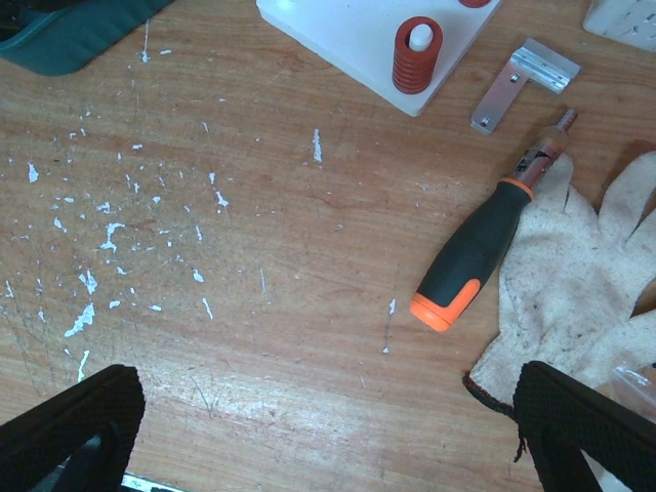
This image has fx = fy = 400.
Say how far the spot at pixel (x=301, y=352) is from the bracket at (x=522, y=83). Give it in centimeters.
26.6 cm.
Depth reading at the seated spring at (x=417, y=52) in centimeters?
25.0 cm.
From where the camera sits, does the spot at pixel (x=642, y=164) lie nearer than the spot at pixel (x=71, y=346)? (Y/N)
Y.
